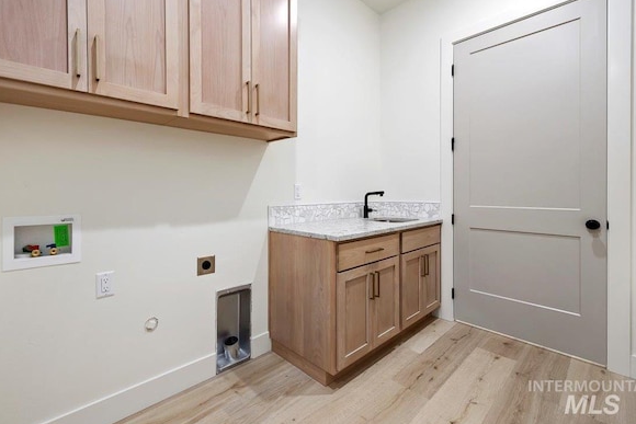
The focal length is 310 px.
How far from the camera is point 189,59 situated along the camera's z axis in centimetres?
139

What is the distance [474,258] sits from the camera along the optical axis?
2472mm

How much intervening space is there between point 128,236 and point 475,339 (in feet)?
7.87

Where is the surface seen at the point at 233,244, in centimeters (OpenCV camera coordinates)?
(-54, 21, 193)

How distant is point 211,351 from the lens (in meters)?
1.83

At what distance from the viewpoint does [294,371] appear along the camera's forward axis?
6.21ft

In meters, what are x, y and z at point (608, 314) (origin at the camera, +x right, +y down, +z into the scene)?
(1.77, 0.63, 1.90)

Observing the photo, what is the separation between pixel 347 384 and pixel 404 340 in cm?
71

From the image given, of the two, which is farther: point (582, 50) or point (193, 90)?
point (582, 50)

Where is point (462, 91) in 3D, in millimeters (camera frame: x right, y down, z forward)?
(1148, -963, 2475)

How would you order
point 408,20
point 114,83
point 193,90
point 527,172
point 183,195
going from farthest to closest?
point 408,20 → point 527,172 → point 183,195 → point 193,90 → point 114,83

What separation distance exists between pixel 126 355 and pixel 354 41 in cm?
285

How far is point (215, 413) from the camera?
1533mm

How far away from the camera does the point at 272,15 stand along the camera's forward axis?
5.64 feet

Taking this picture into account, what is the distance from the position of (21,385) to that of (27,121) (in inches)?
42.6

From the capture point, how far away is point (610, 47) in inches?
73.1

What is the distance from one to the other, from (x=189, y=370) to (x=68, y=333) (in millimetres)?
650

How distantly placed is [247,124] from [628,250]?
2.30 metres

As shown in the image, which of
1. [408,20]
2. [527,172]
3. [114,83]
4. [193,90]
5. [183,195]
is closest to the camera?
[114,83]

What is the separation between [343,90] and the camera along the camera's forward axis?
2.64 m

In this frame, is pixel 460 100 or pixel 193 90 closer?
pixel 193 90

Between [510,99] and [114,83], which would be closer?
[114,83]

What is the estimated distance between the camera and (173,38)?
132 cm
